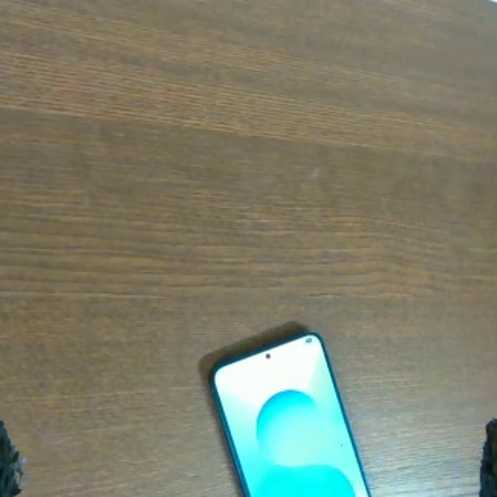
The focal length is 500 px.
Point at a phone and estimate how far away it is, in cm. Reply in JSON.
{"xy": [274, 387], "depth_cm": 29.8}
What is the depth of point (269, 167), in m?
0.33
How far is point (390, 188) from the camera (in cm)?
35.9
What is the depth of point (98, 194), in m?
0.28
